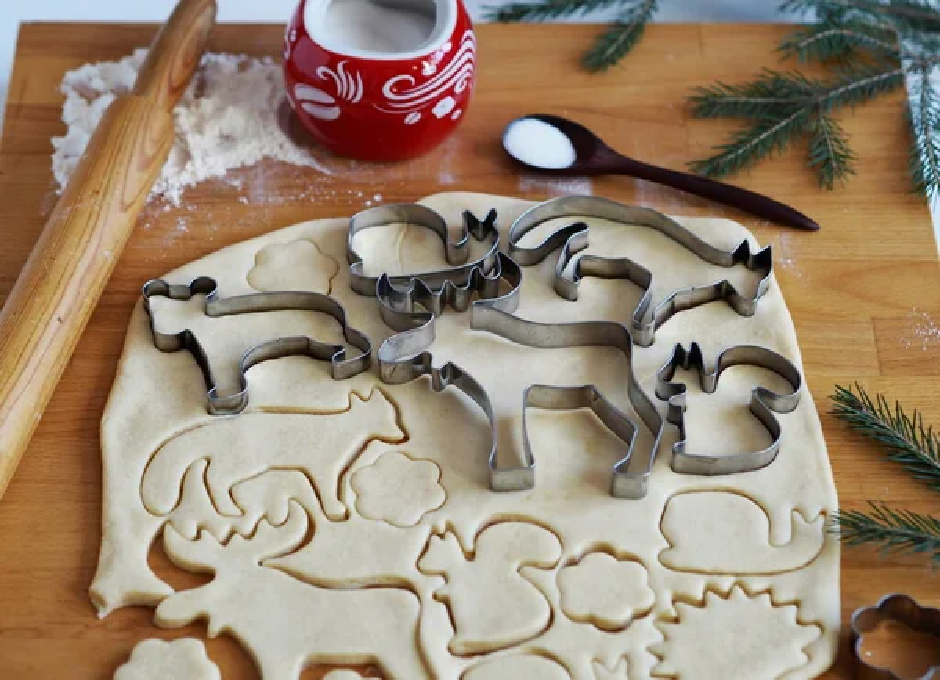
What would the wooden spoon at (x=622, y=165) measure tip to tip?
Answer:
Approx. 12.7cm
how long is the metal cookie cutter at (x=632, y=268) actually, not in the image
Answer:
Approx. 9.7cm
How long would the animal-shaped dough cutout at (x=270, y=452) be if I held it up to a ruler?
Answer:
Approx. 8.9cm
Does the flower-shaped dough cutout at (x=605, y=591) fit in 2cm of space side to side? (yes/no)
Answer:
No
